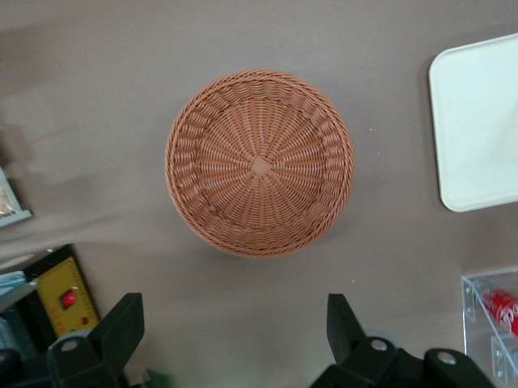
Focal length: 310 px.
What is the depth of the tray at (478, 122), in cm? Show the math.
Real size ≈ 27.0 cm
Edges: (473, 44), (473, 209)
Size in pixels = 209 - 44 = 165 px
Distance = focal length × real size / size in pixels = 310 × 27.0 / 165 = 50.7 cm
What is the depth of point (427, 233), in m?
0.558
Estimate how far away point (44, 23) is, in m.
0.505
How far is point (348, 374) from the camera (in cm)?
8.4
